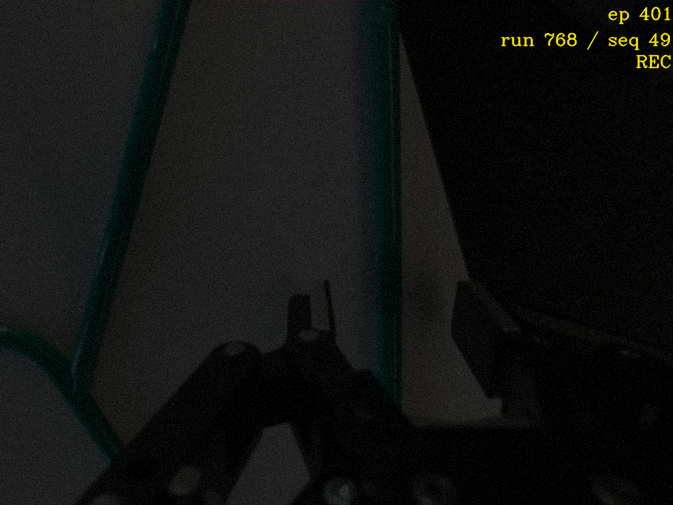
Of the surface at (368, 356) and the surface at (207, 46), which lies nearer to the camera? the surface at (207, 46)
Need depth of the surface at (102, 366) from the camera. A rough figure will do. approximately 18 cm
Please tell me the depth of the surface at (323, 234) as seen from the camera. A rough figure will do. approximately 17 cm
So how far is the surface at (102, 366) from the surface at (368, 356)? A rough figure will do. approximately 10 cm
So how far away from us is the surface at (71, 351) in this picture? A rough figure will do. approximately 17 cm
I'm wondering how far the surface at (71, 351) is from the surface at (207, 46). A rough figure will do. approximately 12 cm
